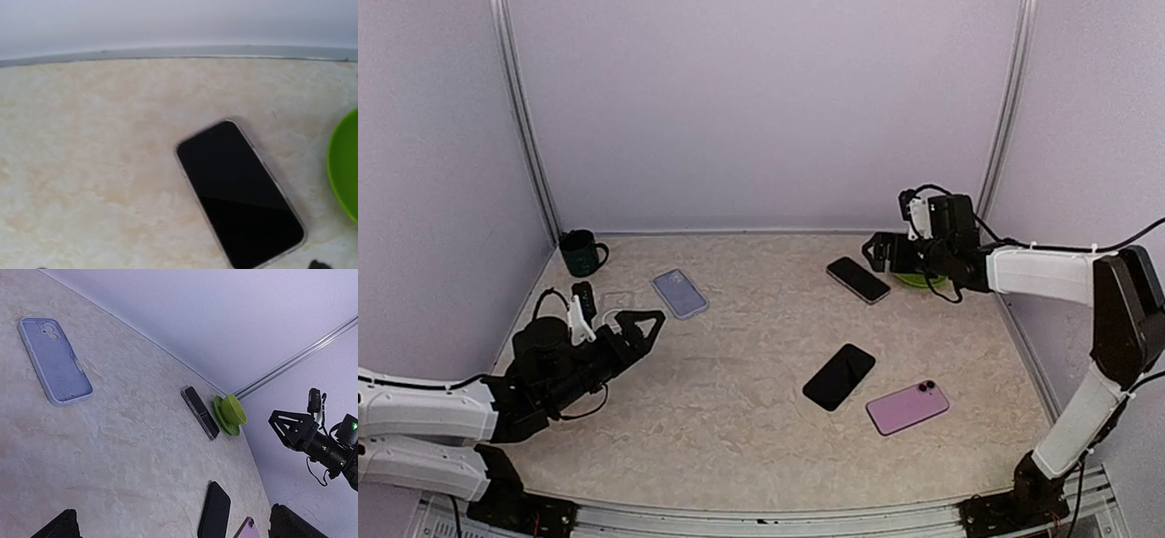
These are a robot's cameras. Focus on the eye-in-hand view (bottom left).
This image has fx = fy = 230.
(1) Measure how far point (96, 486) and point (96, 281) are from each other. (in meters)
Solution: 0.431 meters.
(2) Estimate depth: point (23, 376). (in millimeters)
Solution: 232 millimeters.
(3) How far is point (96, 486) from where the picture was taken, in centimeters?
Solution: 24.4 centimeters.
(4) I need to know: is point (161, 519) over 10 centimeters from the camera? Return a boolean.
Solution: True
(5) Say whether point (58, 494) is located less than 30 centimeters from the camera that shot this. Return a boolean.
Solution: True
